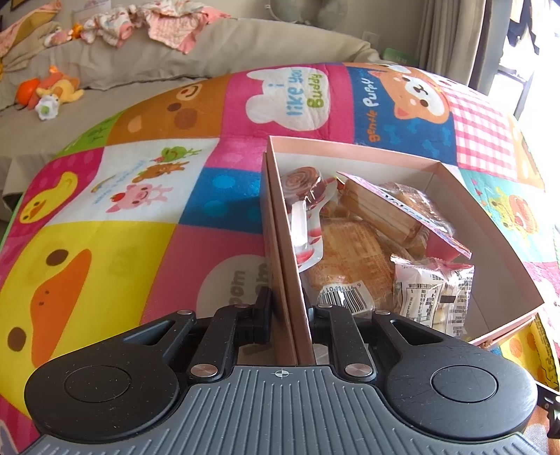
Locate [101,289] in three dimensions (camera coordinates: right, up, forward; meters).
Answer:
(-0.130, -0.042, 0.156)

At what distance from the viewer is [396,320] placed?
8.3 centimetres

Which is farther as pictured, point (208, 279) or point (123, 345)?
point (208, 279)

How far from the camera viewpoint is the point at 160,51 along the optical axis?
0.786 meters

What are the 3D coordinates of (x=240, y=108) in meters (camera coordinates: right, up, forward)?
(-0.059, 0.184, 0.359)

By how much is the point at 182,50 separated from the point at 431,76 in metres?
0.880

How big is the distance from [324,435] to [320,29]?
114.3cm

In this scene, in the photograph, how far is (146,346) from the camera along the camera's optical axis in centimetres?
6.5

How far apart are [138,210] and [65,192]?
214 mm

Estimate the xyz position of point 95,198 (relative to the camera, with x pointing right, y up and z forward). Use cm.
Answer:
(-21.4, 3.8, 24.7)

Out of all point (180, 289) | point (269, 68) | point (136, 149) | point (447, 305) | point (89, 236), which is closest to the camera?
point (447, 305)

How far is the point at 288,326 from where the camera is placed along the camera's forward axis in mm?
103

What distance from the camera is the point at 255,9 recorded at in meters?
0.815

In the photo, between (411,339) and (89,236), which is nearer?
(411,339)

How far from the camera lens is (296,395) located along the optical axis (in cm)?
5.1

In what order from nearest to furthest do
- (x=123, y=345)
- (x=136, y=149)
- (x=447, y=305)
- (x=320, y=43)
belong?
(x=123, y=345) < (x=447, y=305) < (x=136, y=149) < (x=320, y=43)

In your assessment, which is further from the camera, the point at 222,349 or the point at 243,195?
the point at 243,195

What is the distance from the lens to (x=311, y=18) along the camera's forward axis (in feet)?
2.667

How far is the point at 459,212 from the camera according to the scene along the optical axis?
21.8 centimetres

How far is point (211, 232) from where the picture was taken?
0.705 feet

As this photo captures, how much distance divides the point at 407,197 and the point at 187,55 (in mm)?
1012

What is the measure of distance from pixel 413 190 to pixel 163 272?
0.219 meters

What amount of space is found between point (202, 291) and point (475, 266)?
235 mm
